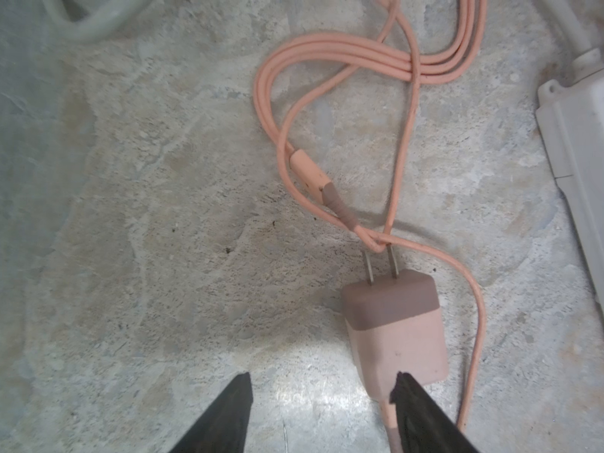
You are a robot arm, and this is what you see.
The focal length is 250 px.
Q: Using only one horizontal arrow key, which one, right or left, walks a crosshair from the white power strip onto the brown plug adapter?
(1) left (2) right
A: (1) left
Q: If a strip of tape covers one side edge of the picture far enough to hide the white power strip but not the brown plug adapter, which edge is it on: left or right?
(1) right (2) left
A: (1) right
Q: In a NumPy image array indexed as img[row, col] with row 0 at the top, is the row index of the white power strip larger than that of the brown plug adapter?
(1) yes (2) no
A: (2) no
